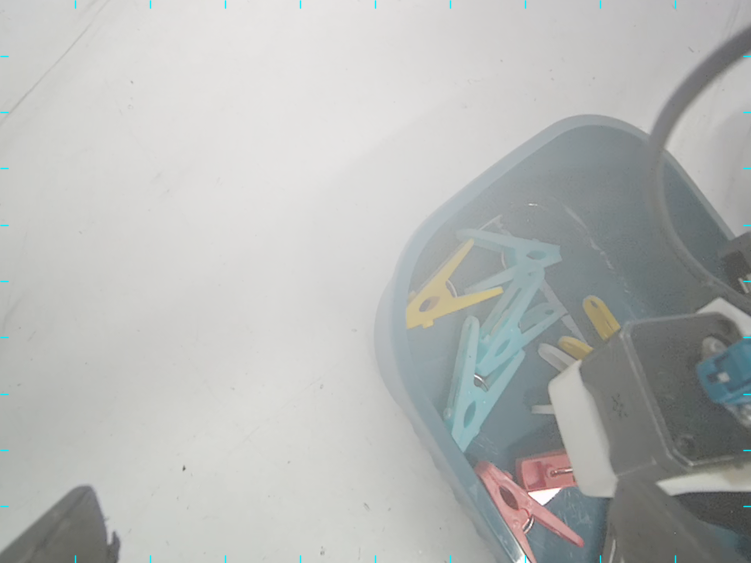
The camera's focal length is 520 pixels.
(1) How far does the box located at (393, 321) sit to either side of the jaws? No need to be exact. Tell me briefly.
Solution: Just about 2 centimeters right.
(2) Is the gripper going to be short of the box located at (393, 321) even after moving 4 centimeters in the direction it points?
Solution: Yes
